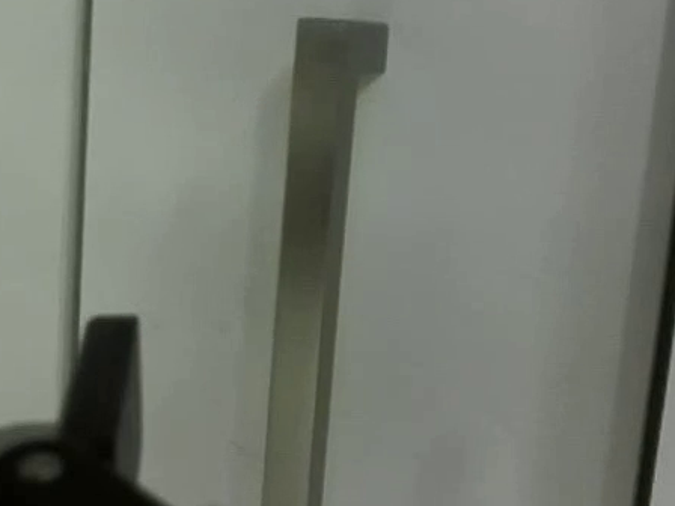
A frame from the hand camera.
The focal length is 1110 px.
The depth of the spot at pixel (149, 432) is 0.32 m.
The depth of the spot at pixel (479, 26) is 0.28 m.
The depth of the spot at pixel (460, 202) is 0.28 m.
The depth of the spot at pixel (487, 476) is 0.29 m.
